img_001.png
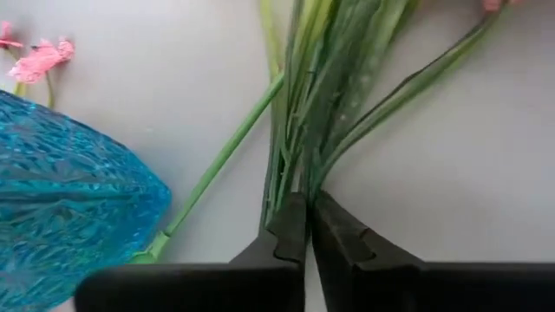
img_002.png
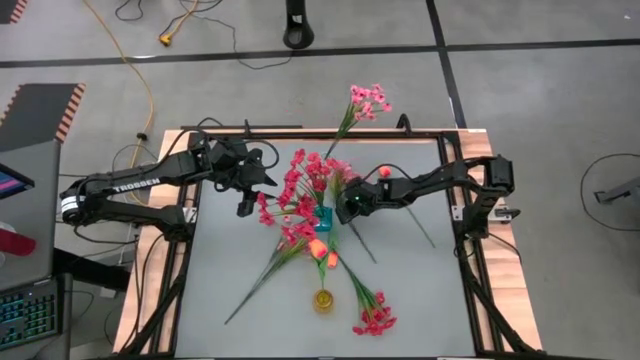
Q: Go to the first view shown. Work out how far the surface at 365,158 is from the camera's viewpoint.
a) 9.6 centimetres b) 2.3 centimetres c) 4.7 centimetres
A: a)
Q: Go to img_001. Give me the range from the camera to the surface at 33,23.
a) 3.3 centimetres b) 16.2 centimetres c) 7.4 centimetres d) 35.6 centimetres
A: b)
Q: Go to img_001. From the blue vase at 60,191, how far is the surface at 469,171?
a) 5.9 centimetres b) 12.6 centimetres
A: b)
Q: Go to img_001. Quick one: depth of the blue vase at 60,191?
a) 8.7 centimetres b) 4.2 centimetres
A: a)
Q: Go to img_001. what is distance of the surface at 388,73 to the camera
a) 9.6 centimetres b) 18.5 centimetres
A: a)
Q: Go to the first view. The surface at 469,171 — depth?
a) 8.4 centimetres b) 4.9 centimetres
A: a)
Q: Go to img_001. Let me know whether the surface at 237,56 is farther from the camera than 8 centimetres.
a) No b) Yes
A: b)
